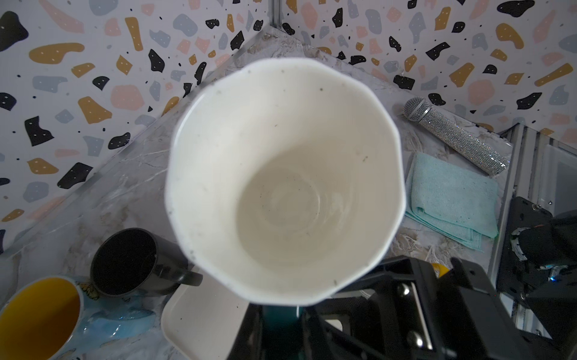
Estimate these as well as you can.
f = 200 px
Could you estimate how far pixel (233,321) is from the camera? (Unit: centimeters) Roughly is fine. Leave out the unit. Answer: 32
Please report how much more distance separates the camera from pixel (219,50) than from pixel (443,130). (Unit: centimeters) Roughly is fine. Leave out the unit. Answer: 9
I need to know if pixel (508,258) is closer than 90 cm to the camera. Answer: yes
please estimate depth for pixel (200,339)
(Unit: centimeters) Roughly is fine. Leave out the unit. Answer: 31
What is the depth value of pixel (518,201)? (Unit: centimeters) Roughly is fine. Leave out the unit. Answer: 41
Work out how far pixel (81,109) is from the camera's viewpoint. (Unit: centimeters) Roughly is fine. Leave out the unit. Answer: 36
